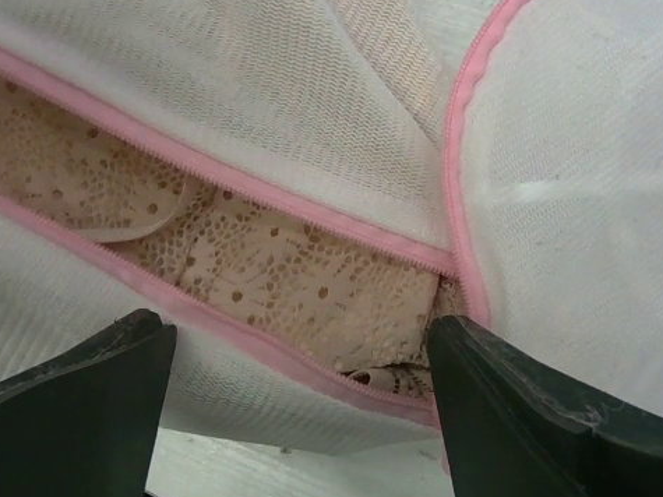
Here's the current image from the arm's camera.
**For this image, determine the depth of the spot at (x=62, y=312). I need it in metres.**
Roughly 0.138 metres.

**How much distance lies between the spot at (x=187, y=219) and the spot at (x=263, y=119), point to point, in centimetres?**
Around 3.0 centimetres.

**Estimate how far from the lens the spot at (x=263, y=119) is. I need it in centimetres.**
It's about 14.4 centimetres away.

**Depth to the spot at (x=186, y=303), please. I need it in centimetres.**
It's 14.0 centimetres away.

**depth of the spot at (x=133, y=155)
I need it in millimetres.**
Somewhere near 144 millimetres.

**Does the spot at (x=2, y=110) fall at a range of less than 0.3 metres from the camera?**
Yes.

